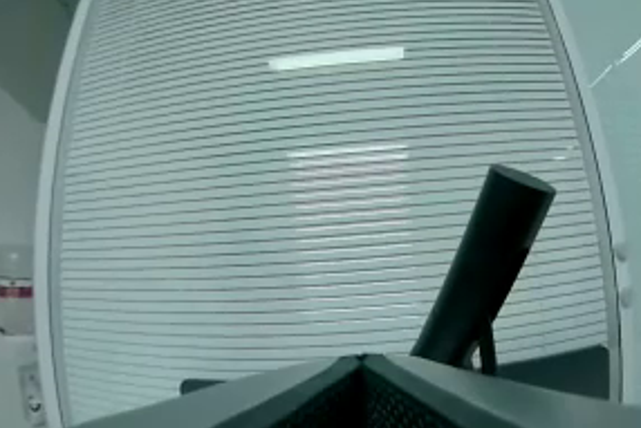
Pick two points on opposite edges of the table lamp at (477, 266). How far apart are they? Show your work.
Real size ~ 4.6 cm
Edge pixels: (453, 258), (517, 280)
Size in the image = sqrt((517 - 453)**2 + (280 - 258)**2) = 68 px
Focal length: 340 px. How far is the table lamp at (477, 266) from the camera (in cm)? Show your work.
Distance from the camera = focal length * real size / size in the image = 340 * 4.6 / 68 = 23.0 cm
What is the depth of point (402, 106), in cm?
66.0
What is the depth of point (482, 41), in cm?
68.4
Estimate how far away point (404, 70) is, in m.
0.675
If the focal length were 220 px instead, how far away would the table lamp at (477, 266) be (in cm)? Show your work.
Distance from the camera = focal length * real size / size in the image = 220 * 4.6 / 68 = 14.9 cm
